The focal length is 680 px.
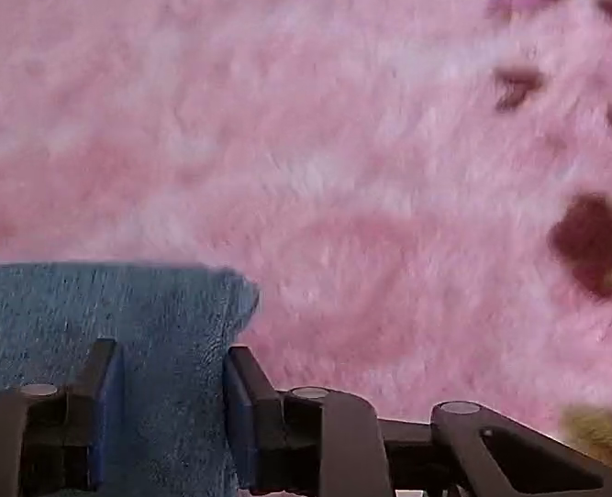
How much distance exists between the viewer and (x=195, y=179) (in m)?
0.280

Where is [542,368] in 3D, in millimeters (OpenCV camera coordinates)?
(65, 33, 178)

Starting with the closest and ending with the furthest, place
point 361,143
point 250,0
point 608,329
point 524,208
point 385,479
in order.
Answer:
1. point 385,479
2. point 608,329
3. point 524,208
4. point 361,143
5. point 250,0

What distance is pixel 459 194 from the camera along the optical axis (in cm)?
23.0

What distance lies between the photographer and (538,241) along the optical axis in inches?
8.14

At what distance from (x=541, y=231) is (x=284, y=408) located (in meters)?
0.133

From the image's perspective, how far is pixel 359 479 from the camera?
78 mm

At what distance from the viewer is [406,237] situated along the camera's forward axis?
225 mm

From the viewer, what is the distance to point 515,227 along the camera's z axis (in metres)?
0.213

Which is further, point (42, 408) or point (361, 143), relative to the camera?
point (361, 143)

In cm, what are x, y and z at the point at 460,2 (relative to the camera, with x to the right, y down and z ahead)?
(7.8, -11.6, 31.1)

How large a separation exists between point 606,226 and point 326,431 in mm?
146

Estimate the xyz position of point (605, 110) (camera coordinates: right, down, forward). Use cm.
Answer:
(11.2, -4.8, 23.4)

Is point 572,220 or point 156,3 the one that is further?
point 156,3

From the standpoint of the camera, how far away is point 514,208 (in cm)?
21.8

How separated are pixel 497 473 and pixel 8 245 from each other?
26.5 centimetres

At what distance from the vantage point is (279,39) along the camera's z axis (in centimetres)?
34.1

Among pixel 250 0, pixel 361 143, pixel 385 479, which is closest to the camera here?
pixel 385 479

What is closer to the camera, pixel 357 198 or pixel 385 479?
pixel 385 479

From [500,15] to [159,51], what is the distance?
19.2cm

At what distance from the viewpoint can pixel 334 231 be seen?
237mm

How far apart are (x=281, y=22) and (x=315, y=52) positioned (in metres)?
0.043

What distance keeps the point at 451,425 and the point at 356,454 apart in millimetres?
15
